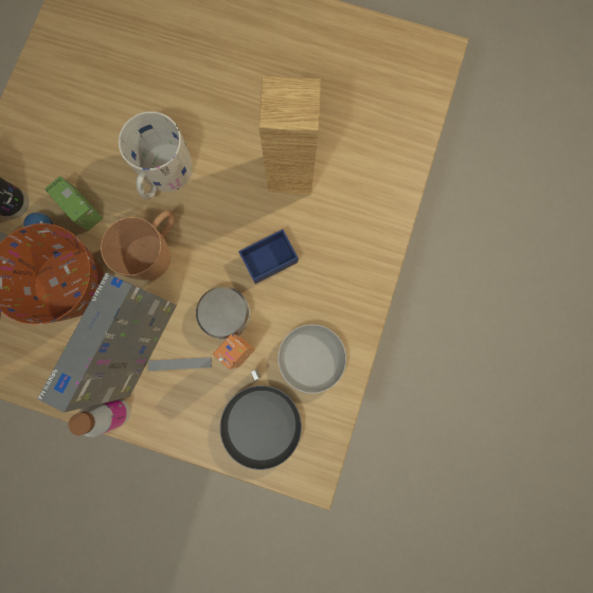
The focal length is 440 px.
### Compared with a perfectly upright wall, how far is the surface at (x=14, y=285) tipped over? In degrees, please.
about 11 degrees

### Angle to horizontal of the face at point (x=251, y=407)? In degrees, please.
about 0 degrees

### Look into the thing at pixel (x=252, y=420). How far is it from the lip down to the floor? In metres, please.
about 0.023m

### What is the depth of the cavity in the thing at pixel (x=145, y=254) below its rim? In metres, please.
about 0.078m

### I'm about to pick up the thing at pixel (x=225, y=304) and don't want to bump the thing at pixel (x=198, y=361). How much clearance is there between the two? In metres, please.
about 0.032m

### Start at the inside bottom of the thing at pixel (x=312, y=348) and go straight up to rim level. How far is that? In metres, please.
about 0.023m

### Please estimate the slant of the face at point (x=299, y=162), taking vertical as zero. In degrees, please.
about 0 degrees

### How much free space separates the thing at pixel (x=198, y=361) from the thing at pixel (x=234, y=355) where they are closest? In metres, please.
about 0.024m

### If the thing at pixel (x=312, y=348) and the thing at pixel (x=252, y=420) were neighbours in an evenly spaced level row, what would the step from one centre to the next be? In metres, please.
about 0.133m

